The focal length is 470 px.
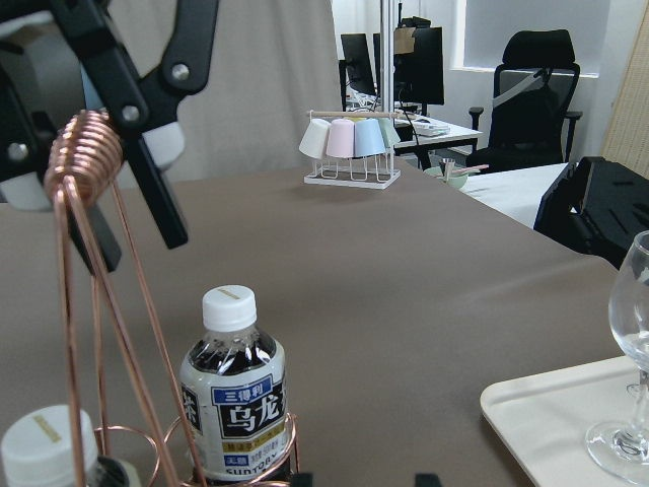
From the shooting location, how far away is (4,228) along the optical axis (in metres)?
1.056

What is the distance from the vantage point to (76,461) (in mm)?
149

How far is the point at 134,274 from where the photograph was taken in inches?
31.39

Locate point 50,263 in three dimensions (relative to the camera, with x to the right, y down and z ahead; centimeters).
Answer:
(-50.6, 3.9, 85.9)

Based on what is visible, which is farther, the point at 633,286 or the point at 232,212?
the point at 232,212

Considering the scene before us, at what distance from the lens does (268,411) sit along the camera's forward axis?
0.271 m

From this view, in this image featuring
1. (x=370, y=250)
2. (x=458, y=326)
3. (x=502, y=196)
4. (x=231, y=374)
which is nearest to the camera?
(x=231, y=374)

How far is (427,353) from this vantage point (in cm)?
55.1

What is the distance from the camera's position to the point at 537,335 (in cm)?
56.8

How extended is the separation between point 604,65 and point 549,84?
0.321m

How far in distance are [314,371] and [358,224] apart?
0.454 m

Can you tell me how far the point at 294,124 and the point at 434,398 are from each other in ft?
5.258

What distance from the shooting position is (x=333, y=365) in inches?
21.28

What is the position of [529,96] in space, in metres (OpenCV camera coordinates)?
(1.324, -0.942, 3.040)

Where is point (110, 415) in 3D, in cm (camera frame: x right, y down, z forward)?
(-22.4, 18.0, 48.7)

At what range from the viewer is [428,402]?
18.81 inches

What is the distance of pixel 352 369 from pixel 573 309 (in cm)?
31.0

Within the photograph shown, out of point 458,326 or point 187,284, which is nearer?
point 458,326

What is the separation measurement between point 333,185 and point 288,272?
0.490 m

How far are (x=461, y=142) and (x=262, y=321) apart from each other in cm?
182.0

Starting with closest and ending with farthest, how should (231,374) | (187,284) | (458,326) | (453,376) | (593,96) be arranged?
(231,374), (453,376), (458,326), (187,284), (593,96)

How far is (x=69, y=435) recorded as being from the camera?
0.173 metres

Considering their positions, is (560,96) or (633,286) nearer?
(633,286)
